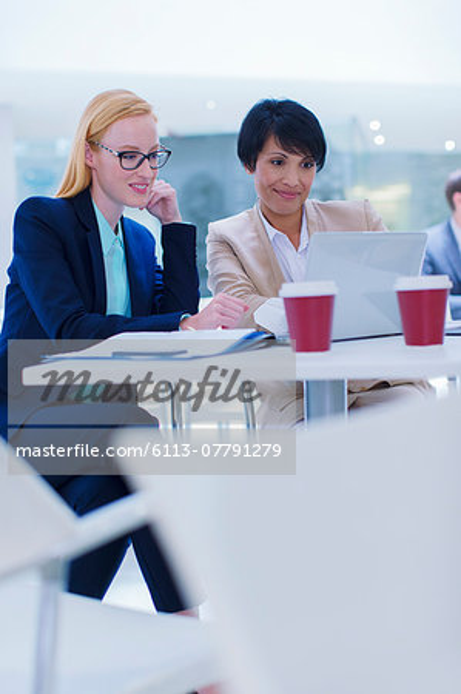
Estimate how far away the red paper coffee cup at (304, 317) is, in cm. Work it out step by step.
Endpoints: (308, 281), (308, 353)
Real size ≈ 10.7 cm
Apparent size = 353 - 281 = 72 px
Focal length ≈ 2060 px
Distance = focal length * real size / apparent size = 2060 * 10.7 / 72 = 306.1 cm
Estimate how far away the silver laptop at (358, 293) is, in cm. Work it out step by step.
Endpoints: (305, 272), (420, 272)
Real size ≈ 18.3 cm
Apparent size = 420 - 305 = 115 px
Distance = focal length * real size / apparent size = 2060 * 18.3 / 115 = 327.8 cm
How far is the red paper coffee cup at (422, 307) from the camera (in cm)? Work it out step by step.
Endpoints: (422, 276), (422, 346)
Real size ≈ 10.8 cm
Apparent size = 346 - 276 = 70 px
Distance = focal length * real size / apparent size = 2060 * 10.8 / 70 = 317.8 cm
